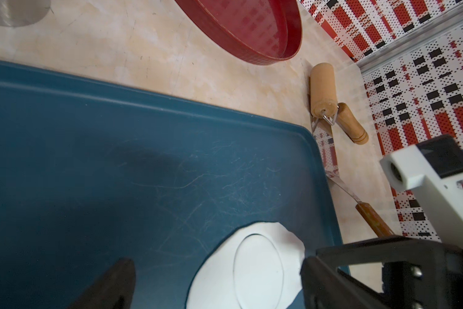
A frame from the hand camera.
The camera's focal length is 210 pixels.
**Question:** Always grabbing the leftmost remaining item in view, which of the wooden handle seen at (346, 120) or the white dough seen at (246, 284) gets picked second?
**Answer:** the wooden handle

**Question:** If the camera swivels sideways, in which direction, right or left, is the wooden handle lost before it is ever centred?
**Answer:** left

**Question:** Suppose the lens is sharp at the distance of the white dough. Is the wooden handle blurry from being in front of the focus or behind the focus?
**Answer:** behind the focus

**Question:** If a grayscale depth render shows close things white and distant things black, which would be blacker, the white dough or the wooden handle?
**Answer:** the wooden handle

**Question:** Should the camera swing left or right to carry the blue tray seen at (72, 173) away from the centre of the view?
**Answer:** right

